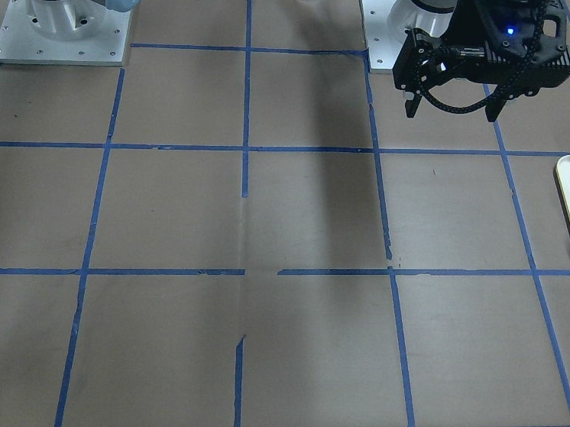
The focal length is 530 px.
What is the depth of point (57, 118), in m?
0.98
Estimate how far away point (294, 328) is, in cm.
81.2
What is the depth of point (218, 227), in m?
0.89
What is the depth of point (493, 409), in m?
0.77
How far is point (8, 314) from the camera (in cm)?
80.0
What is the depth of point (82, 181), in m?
0.92
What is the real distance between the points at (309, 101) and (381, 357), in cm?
49.3
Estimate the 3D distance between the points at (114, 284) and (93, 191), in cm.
17.7
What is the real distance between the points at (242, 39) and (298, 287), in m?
0.55
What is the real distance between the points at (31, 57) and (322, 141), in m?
0.59
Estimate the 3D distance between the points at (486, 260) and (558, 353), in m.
0.17
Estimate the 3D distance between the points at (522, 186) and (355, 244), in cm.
32.9
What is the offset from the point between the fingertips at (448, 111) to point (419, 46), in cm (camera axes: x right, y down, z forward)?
-5.5, -4.8, -9.2
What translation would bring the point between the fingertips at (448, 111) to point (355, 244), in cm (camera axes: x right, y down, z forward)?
-6.7, 17.8, 28.3
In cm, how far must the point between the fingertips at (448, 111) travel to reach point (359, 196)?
35.2
